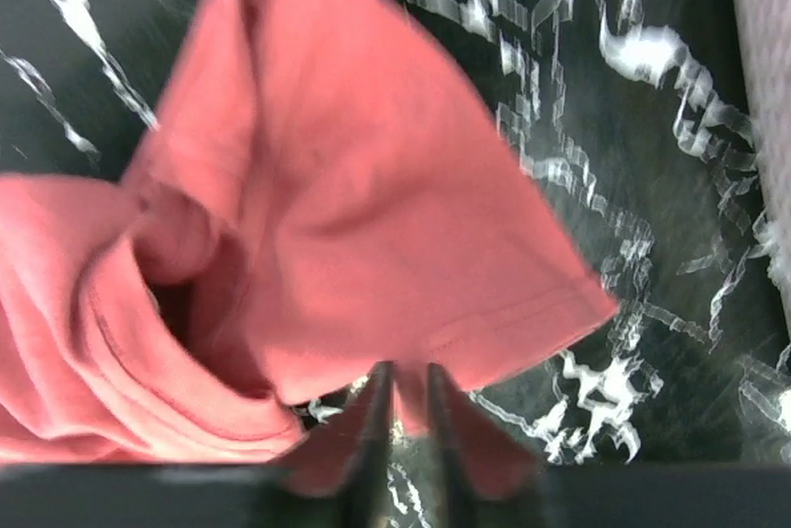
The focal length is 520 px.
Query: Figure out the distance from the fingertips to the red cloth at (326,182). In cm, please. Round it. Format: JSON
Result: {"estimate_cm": 10}
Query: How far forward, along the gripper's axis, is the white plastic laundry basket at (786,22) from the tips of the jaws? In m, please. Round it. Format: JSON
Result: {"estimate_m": 0.08}
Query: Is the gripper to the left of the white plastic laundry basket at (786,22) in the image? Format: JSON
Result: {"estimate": true}
